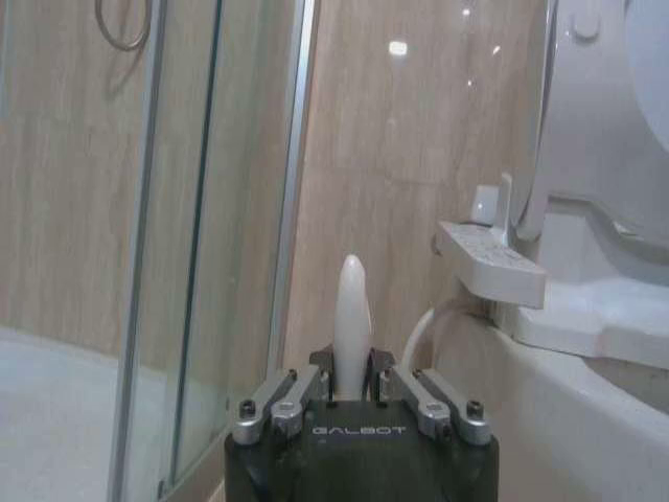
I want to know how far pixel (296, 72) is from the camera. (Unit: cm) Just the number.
79.5
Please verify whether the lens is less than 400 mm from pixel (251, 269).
nope
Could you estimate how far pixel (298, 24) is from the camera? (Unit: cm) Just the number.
78.2
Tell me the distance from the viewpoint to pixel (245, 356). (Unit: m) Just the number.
0.772
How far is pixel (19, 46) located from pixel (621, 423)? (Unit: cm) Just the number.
141.1
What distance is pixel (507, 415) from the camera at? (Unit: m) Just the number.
0.390
